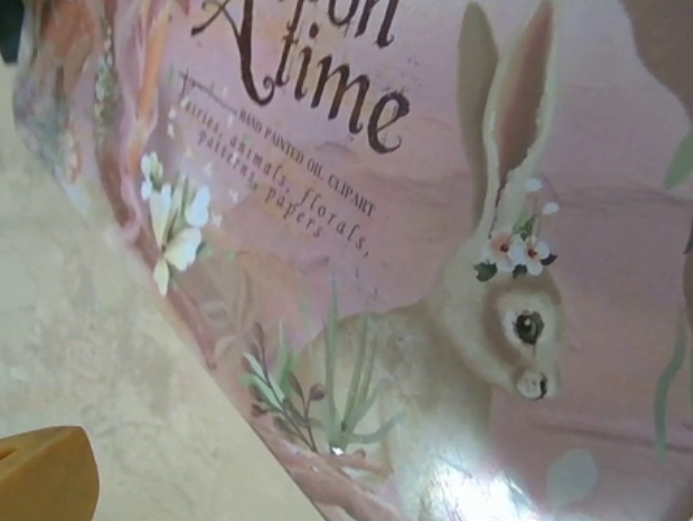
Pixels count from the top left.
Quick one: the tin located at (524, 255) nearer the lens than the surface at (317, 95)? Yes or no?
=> yes
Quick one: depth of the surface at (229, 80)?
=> It's 0.135 meters away.
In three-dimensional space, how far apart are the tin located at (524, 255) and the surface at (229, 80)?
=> Roughly 0.079 meters in a straight line.
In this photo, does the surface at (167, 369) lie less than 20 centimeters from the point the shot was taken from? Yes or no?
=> no
